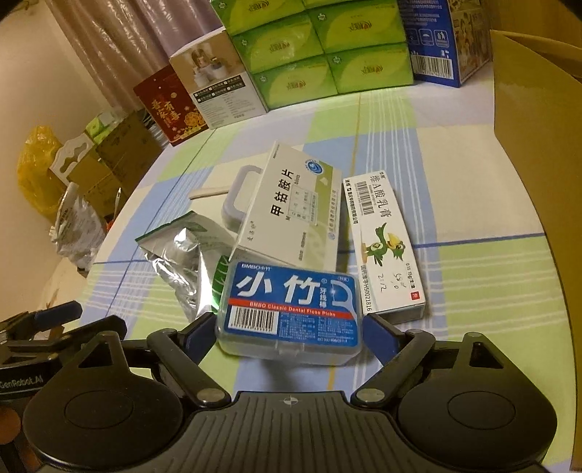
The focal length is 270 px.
closest to lens, the point at column 220, row 99 or the point at column 299, row 47	The point at column 299, row 47.
the point at column 98, row 383 distance from viewpoint	51 mm.
distance camera to the point at column 354, row 234	190 mm.
distance from camera to the point at column 329, row 32	307 mm.
sensor-to-point at column 293, row 258 distance	180 mm.
dist the point at column 299, row 47 to the point at column 329, row 32	55 mm.
the point at column 116, row 200 depth from viewpoint	955 mm.
